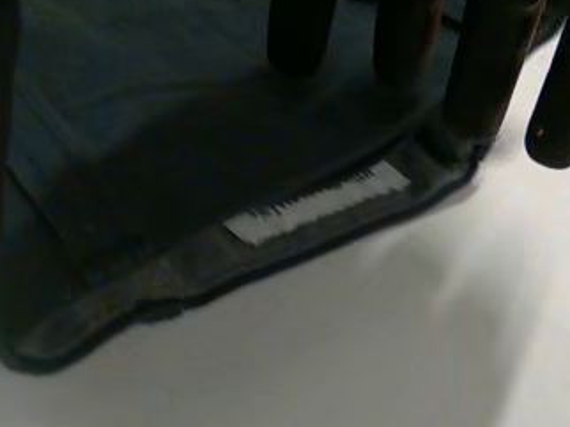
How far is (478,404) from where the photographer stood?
0.530ft

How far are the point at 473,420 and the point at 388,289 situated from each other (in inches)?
1.55

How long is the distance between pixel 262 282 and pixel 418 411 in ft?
0.15

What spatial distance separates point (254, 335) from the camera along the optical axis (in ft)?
0.51

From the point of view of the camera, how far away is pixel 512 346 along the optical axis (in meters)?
0.18

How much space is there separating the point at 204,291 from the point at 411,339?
52mm

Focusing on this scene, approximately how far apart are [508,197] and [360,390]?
0.11 m

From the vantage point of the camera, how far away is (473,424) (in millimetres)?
157

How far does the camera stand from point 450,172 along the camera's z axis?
221 millimetres

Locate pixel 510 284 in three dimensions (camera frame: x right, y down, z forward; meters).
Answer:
(0.065, 0.020, 0.198)

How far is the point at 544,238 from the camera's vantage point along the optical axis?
226 mm

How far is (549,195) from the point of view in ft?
0.82

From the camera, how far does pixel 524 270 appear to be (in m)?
0.21

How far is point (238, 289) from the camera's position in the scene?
162 millimetres

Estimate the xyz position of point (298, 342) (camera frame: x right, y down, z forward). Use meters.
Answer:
(0.003, 0.030, 0.158)

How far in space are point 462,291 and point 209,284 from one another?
0.233 feet

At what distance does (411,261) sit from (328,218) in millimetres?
25

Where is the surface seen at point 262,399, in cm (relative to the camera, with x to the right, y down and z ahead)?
(-0.5, 3.9, 14.5)
